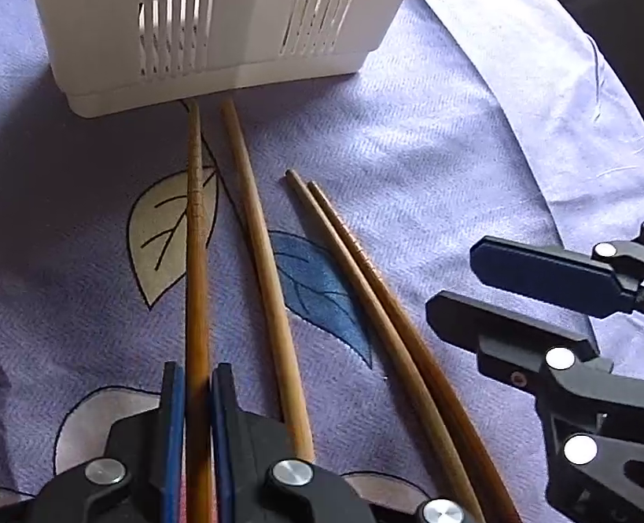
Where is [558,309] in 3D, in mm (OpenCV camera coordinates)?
(106, 20, 196)

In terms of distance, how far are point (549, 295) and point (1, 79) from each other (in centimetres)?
22.6

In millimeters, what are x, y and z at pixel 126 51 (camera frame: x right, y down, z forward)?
(-61, -70, 139)

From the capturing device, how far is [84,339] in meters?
0.136

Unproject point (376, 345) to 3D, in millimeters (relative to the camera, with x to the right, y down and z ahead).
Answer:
(19, 28, 165)

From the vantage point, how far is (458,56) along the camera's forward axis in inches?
9.45

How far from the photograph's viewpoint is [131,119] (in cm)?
16.9

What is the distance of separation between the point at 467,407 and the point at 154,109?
0.164 meters

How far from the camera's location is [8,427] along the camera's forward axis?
0.118 metres

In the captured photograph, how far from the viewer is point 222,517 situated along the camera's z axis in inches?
2.87

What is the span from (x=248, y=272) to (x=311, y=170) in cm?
4.9

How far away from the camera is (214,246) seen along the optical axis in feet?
0.527

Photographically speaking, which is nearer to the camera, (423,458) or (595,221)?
(423,458)

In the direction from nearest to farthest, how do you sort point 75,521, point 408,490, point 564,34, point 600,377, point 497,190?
point 75,521, point 600,377, point 408,490, point 497,190, point 564,34

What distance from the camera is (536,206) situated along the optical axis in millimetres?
215

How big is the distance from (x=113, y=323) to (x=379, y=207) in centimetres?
10.7

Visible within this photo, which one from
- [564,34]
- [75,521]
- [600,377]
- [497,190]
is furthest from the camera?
[564,34]

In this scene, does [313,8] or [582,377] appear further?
[313,8]

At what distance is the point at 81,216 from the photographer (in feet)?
0.490

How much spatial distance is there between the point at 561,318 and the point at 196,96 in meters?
0.181

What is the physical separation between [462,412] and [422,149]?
0.108 m

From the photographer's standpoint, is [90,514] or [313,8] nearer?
[90,514]

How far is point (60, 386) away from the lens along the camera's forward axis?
0.421 ft
